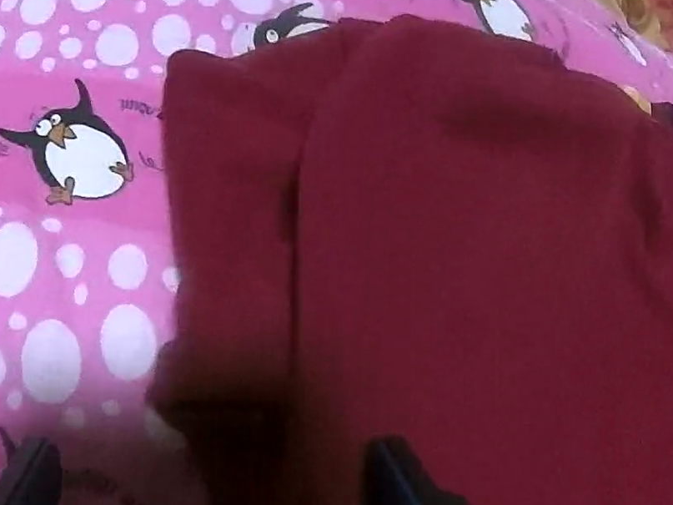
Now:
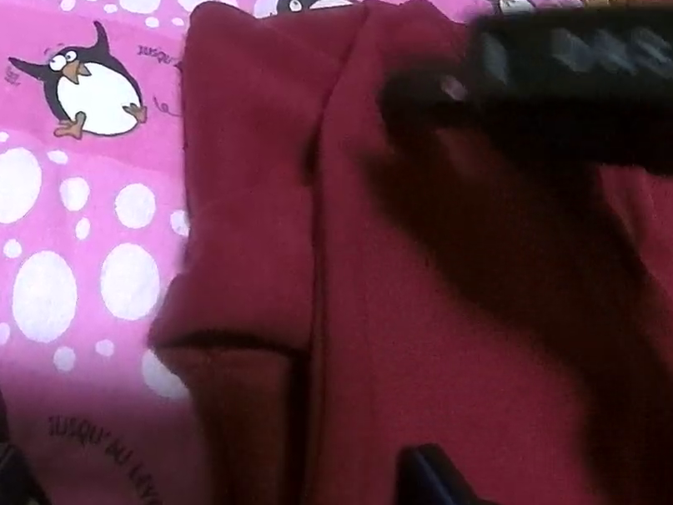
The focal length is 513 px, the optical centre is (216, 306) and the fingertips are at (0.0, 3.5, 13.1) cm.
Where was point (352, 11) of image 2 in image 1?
[328, 36]
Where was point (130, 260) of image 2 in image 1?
[127, 320]
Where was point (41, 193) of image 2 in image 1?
[39, 263]
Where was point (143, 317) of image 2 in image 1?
[143, 375]
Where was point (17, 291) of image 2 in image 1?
[25, 360]
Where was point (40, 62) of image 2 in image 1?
[26, 129]
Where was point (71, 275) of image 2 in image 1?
[73, 340]
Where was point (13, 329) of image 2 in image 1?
[24, 395]
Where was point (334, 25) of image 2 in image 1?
[310, 57]
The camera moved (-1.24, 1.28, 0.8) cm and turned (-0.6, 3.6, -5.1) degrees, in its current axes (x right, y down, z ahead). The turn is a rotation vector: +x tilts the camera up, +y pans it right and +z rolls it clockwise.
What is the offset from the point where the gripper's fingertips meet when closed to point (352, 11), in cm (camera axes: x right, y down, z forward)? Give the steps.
Same point in image 1: (328, 36)
Lens distortion: too large to triangulate
Depth ≈ 18.5 cm
Right of the camera ≈ 5.7 cm
Down from the camera ≈ -12.4 cm
From the fingertips = (right, down, depth) − fingertips = (5.7, -12.4, 18.5) − (0.0, 3.5, 13.1) = (5.7, -15.9, 5.4) cm
Would closing now pinch that exact spot? no
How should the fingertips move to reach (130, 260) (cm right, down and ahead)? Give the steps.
Same point in image 1: (127, 320)
Lens distortion: small
Corrected for the turn = (127, 320) rotated by (0.6, -3.6, 5.1) degrees = (93, 305)
Disparity in y = 305 − 260 = 45 px
Pixels from centre = 305 − 306 = -1 px
Depth = (focal length × move down − pixels from centre × move ahead) ÷ disparity = (513 × 1.28 − (-1) × 0.8) ÷ 45 = (656.64 − (-0.8)) ÷ 45 = 657.44 ÷ 45 = 14.6 cm
Right of the camera = (x − centre x) × depth ÷ focal length = (130 − 216) × 14.6 ÷ 513 = -2.4 cm
Down from the camera = (y − centre y) × depth ÷ focal length = (260 − 306) × 14.6 ÷ 513 = -1.3 cm
From the fingertips = (right, down, depth) − fingertips = (-2.4, -1.3, 14.6) − (0.0, 3.5, 13.1) = (-2.4, -4.8, 1.5) cm
Would closing now pinch that exact spot? no
